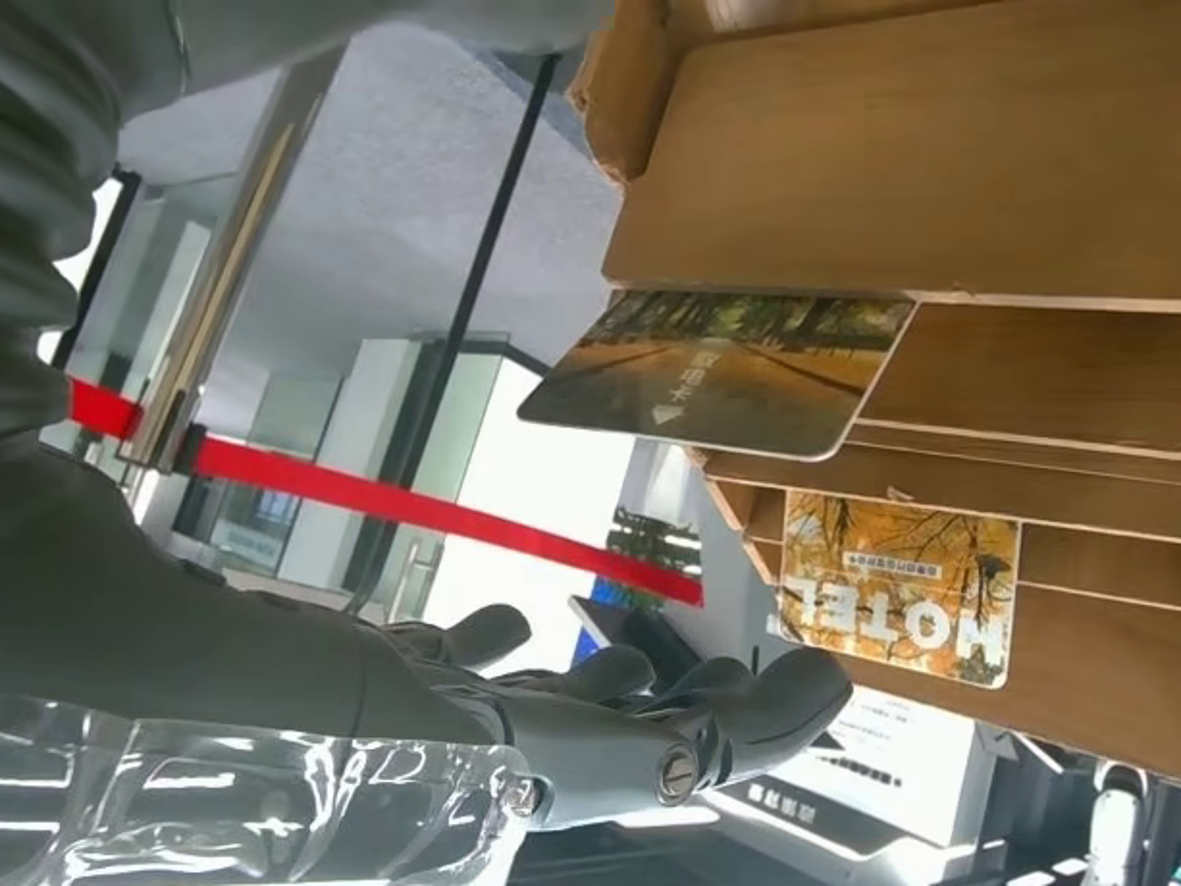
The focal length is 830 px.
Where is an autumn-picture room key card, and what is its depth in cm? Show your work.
Position in the image: (898, 569)
Opposite edges: (782, 571), (1014, 606)
Apparent size = √((1014 − 782)² + (606 − 571)²) = 235 px
True size ≈ 4.8 cm
Distance from the camera = focal length × true size ÷ apparent size = 830 × 4.8 ÷ 235 = 17.0 cm
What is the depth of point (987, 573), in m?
0.16
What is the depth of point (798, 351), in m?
0.11
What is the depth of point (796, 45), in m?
0.13
